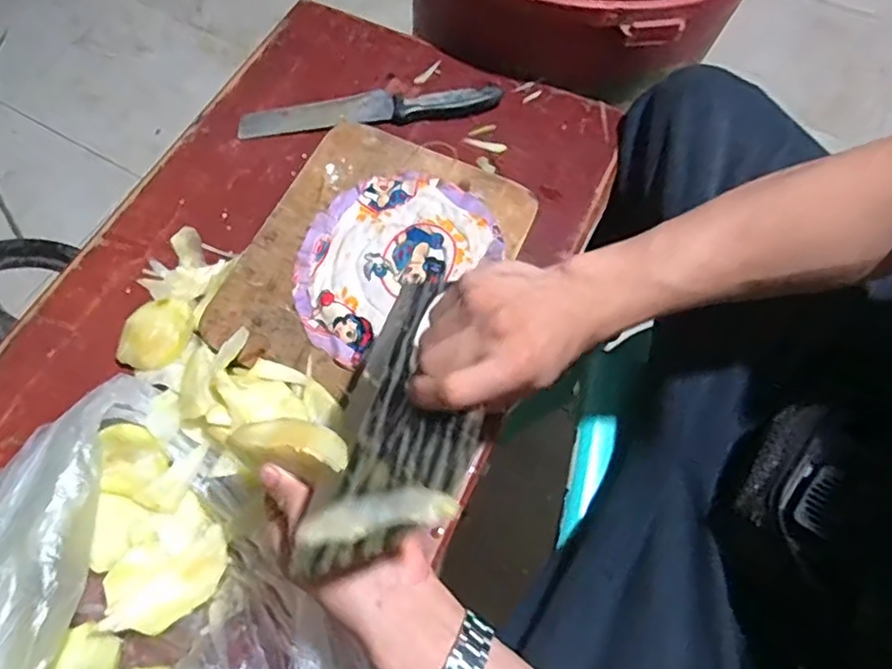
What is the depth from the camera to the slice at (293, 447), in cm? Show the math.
Opposite edges: (232, 432), (346, 462)
Actual size across the view ≈ 7.1 cm
Size in pixels = √((346 − 232)² + (462 − 432)²) = 118 px
Focal length ≈ 610 px
Depth = focal length × actual size ÷ size in pixels = 610 × 7.1 ÷ 118 = 36.7 cm
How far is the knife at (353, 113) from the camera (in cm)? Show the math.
Opposite edges: (240, 121), (502, 96)
Actual size across the view ≈ 30.0 cm
Size in pixels = √((502 − 240)² + (121 − 96)²) = 263 px
Depth = focal length × actual size ÷ size in pixels = 610 × 30.0 ÷ 263 = 69.6 cm
